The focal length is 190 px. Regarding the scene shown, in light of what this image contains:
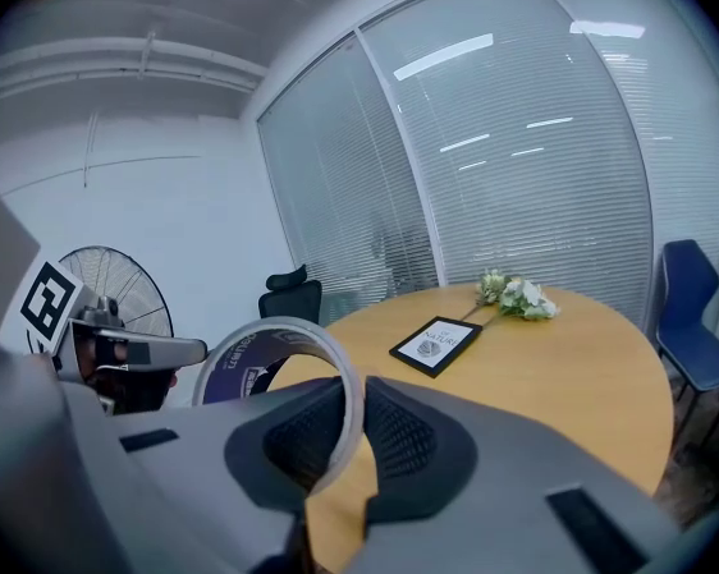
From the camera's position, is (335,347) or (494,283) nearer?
(335,347)

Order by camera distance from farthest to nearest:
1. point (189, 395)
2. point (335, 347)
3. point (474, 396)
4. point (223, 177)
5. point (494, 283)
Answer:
point (223, 177), point (189, 395), point (494, 283), point (474, 396), point (335, 347)

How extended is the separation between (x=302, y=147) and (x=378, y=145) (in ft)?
1.90

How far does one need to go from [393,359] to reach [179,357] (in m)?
0.44

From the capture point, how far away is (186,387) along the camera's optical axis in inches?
36.46

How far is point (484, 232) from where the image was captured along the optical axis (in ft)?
2.46

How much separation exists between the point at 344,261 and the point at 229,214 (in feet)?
3.15

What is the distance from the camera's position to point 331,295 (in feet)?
4.62

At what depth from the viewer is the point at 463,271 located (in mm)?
857

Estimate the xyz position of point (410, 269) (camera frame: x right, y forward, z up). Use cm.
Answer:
(27.2, 101.5, 9.6)

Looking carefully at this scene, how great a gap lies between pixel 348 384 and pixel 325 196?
1242 millimetres

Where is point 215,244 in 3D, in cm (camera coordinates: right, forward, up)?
(-101.7, 115.5, 29.7)

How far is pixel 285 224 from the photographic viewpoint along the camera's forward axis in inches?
55.97

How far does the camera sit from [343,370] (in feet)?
0.33

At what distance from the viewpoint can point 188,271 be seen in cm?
101.6

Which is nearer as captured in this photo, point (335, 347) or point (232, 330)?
point (335, 347)

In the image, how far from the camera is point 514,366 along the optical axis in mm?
311

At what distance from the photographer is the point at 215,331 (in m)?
1.12

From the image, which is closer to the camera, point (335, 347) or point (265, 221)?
point (335, 347)

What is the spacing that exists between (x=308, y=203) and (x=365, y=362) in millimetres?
1135

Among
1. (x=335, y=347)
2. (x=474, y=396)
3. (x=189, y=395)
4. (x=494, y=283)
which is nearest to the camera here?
(x=335, y=347)

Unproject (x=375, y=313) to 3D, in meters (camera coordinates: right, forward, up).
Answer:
(0.068, 0.809, -0.114)

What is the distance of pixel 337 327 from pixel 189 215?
129.5 cm
